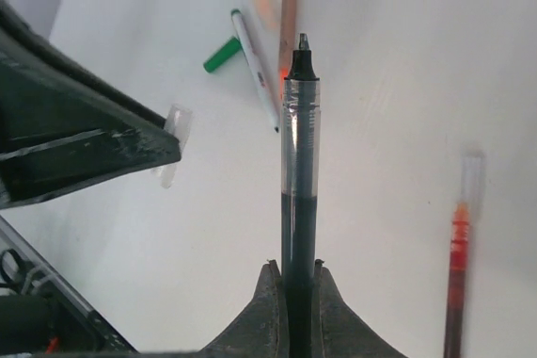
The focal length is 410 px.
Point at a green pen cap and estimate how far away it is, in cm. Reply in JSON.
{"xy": [229, 49], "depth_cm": 35.9}
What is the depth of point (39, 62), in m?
0.168
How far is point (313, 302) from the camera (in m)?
0.104
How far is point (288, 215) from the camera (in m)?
0.110
